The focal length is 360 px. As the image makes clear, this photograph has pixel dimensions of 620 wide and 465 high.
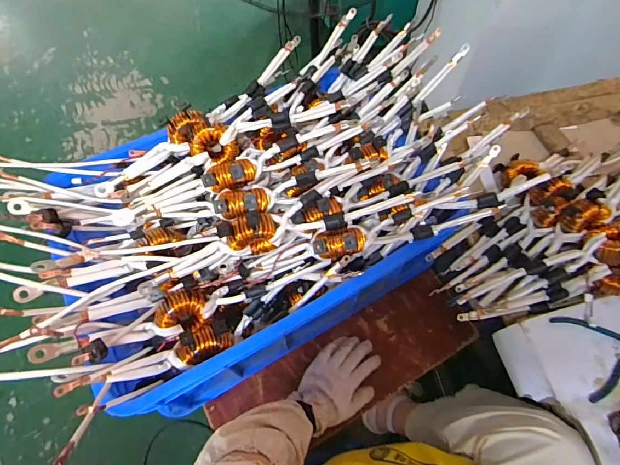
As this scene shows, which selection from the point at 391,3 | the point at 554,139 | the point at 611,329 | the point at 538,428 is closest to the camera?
the point at 538,428

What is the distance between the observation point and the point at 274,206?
0.600 metres

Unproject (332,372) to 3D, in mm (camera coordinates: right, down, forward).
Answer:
(41, 245, 635)

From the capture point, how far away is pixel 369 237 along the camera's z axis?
0.566 m

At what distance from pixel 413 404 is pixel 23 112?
7.923 ft

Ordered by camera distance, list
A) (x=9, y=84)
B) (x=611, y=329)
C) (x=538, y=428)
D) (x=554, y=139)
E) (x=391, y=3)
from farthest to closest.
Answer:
(x=9, y=84) > (x=391, y=3) > (x=554, y=139) > (x=611, y=329) > (x=538, y=428)

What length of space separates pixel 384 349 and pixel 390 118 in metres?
0.427

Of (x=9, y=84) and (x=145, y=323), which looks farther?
(x=9, y=84)

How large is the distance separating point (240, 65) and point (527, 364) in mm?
2301

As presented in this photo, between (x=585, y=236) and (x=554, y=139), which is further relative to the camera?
(x=554, y=139)

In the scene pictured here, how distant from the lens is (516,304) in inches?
23.34

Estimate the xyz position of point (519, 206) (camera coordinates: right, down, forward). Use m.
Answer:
(0.409, -0.051, 0.687)

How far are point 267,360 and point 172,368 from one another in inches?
7.20

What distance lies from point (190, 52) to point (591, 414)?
2580 mm

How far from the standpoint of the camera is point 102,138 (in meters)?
1.934

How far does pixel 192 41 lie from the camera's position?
7.885 ft

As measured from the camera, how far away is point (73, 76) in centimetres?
220.4

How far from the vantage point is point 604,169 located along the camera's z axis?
0.730 m

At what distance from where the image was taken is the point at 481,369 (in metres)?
1.089

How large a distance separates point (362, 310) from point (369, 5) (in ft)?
5.494

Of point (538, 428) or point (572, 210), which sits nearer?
point (538, 428)

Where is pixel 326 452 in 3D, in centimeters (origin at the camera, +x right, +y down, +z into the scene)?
(5.2, 65.5, 108.2)

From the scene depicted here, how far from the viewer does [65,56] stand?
233.6 centimetres
